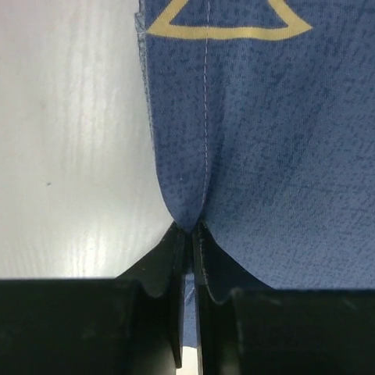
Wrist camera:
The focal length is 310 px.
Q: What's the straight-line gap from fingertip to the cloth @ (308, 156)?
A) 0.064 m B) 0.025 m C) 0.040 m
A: A) 0.064 m
